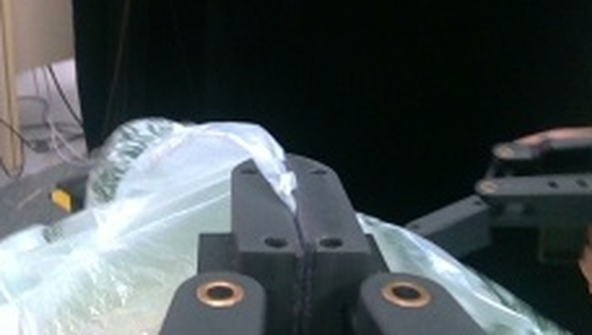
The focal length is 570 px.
How far does pixel [302, 263] lie from the point of view of this shot? Reply in plain English.
The estimated depth of pixel [302, 263] from the camera is 3.3 inches.
How far does pixel [445, 245] lie from the point of view of this shot? Reply in plain English.
The estimated depth of pixel [445, 245] from the camera is 9.3 inches.
How far does pixel [24, 193] lie from the point of view of this shot? Reply in plain English.
The estimated depth of pixel [24, 193] from the camera is 63.3 inches.
How far does pixel [37, 209] lie from the point of view of this shot? Reply in plain English.
The estimated depth of pixel [37, 209] from the camera is 61.2 inches.
How far does pixel [556, 248] lie from the point of view of this shot? Reply in plain English.
The estimated depth of pixel [556, 248] from the camera is 9.6 inches.
How far does pixel [279, 331] lie from the point of view of this shot? Reply in plain English.
The estimated depth of pixel [279, 331] from the camera is 3.3 inches.
